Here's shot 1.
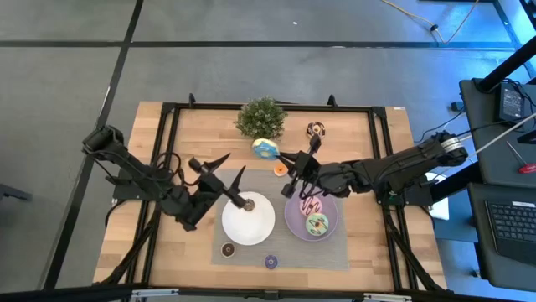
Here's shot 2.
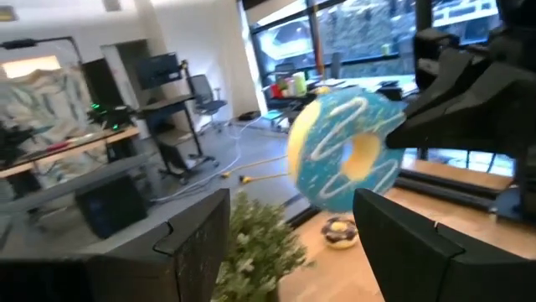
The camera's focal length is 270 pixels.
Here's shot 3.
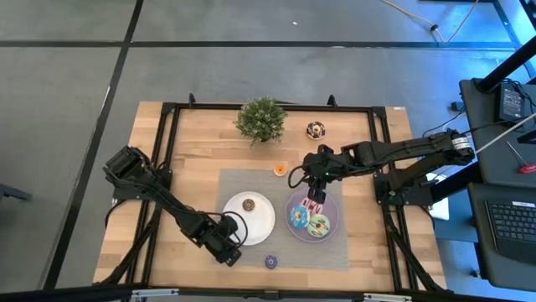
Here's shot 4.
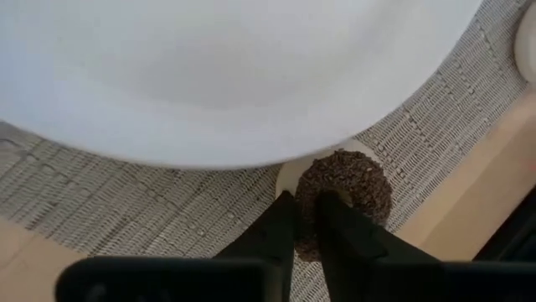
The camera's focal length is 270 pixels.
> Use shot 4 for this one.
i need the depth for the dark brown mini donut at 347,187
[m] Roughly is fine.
0.1m
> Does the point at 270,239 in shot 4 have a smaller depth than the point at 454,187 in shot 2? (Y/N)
Y
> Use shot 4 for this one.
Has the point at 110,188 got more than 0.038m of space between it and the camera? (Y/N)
Y
